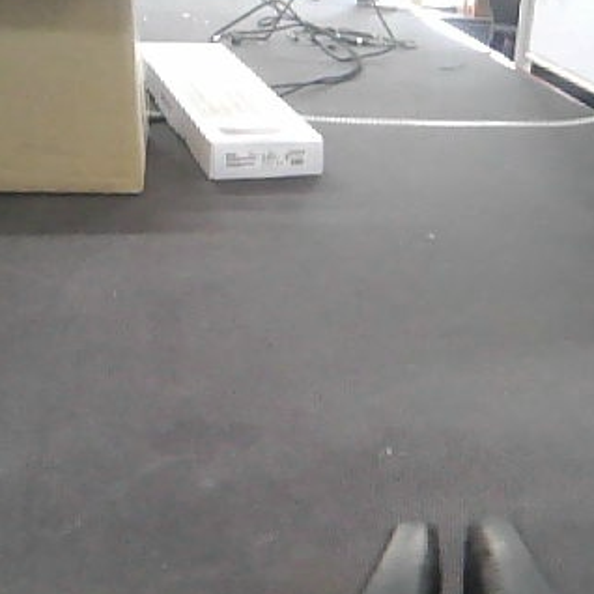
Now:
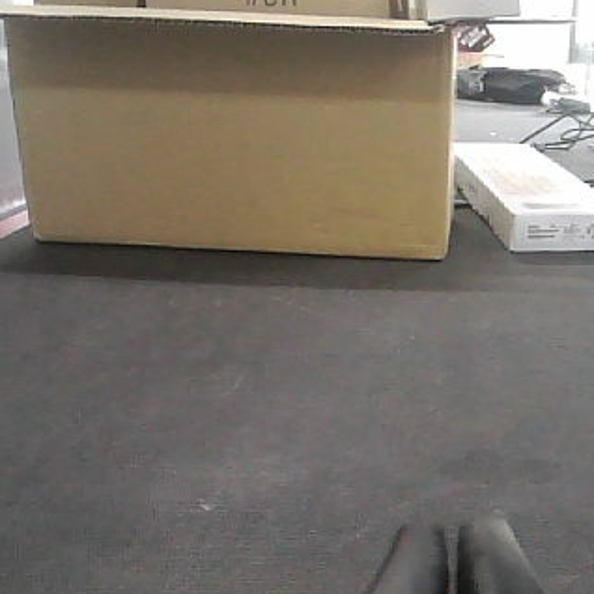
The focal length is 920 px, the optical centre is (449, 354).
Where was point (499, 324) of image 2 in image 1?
[202, 271]
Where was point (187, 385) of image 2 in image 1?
out of view
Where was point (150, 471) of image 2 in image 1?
out of view
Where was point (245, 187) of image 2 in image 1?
out of view
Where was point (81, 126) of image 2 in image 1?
out of view
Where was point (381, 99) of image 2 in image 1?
[56, 32]
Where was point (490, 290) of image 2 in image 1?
[191, 229]
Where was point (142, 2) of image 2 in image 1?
out of view
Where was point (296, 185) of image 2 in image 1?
out of view
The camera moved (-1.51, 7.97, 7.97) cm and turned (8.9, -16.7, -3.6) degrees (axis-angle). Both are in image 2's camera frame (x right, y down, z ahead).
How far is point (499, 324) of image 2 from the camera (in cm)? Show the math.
Match in image 1: (202, 271)
Lens distortion: small
Without the rotation = (202, 271) rotated by (-8.9, 16.7, 3.6) degrees = (477, 409)
Shift in y = 409 - 324 = 85 px
Pixels from centre = 409 - 354 = 55 px
Depth = (focal length × move down - pixels from centre × move ahead) / shift = (920 × 7.97 - 55 × 7.97) / 85 = (7332.4 - 438.35) / 85 = 6894.05 / 85 = 81.1 cm
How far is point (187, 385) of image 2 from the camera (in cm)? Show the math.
Match in image 1: out of view, so can't triangulate
Depth by eye ≈ 66.1 cm
